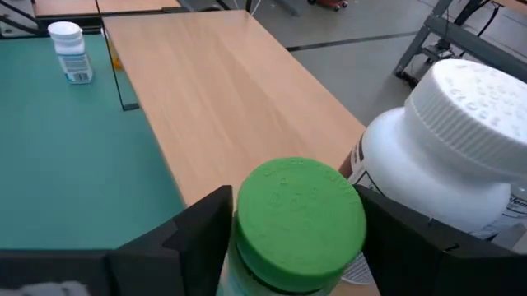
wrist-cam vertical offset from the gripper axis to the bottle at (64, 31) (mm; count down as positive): -81
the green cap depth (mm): 80
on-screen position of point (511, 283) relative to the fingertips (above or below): below
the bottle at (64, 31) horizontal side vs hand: left
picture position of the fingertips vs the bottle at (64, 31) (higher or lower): lower
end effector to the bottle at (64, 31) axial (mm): 323
